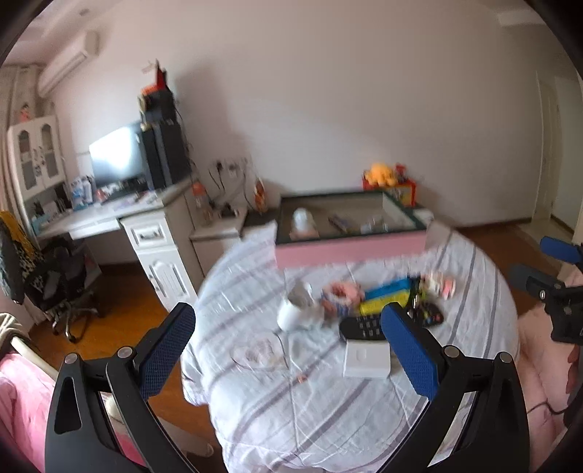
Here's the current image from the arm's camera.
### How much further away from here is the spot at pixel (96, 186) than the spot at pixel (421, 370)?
about 44.2 inches

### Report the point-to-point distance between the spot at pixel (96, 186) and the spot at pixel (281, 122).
about 55.5 inches

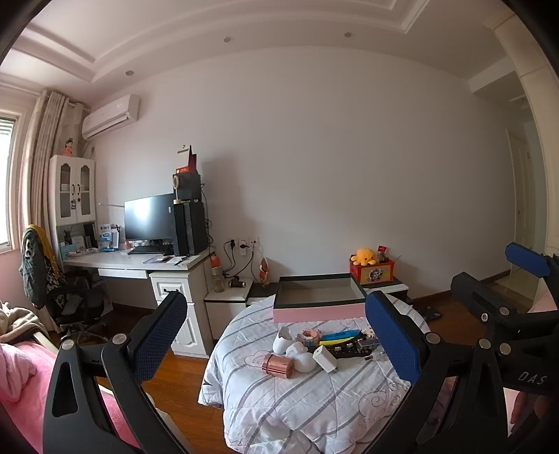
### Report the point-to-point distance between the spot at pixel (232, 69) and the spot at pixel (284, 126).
about 31.5 inches

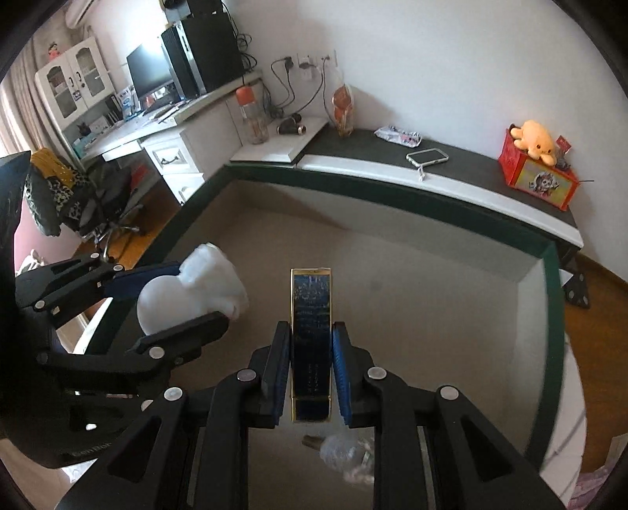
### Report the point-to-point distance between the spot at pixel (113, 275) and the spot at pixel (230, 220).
about 4.8 inches

